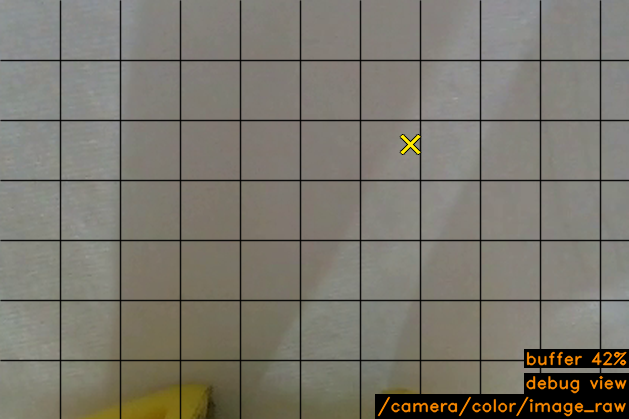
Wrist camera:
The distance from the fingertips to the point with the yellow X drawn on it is 0.046m.
